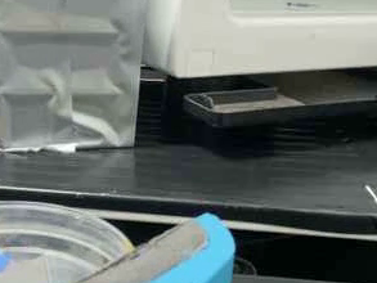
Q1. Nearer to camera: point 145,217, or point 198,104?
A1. Point 145,217.

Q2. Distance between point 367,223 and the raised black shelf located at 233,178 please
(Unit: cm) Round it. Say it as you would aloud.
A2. Seven centimetres.

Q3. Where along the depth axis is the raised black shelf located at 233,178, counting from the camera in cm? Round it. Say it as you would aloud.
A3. Thirty centimetres.

